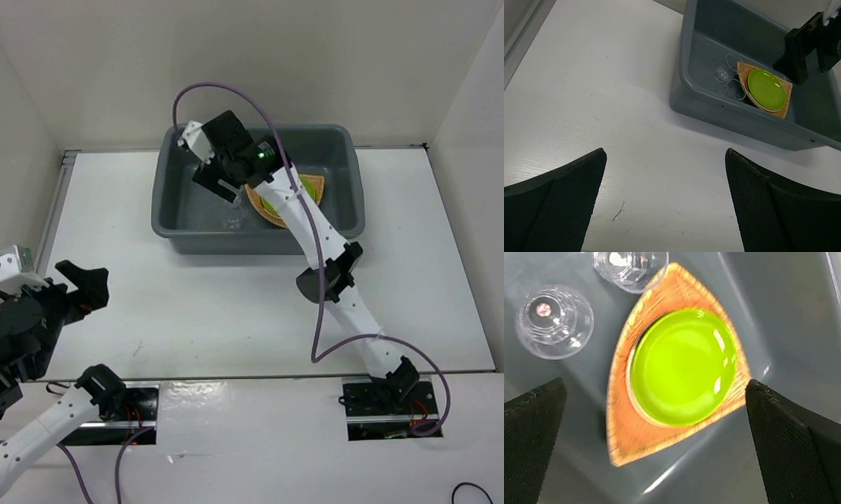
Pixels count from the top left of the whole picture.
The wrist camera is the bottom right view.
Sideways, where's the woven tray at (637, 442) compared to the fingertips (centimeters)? left 2.8
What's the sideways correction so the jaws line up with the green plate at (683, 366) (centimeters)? right 2.5
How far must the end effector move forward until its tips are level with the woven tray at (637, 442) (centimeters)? 6.0
